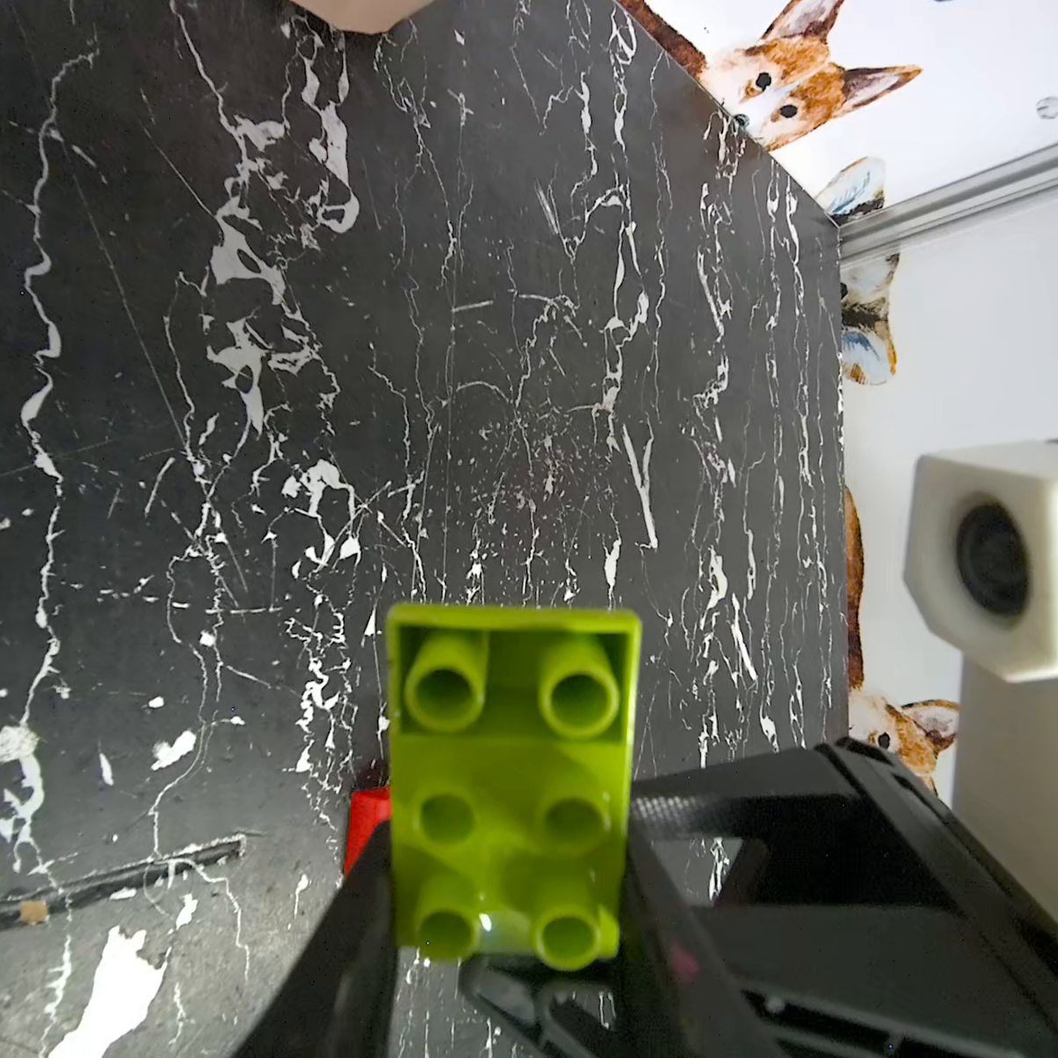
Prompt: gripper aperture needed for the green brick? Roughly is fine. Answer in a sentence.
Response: To grasp the green brick, the gripper must open about 0.03 m.

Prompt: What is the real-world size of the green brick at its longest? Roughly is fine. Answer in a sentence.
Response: The physical length of the green brick comes to roughly 0.05 m.

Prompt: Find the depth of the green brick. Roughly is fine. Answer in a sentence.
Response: Judging by eye, the green brick is 0.08 m from the camera.

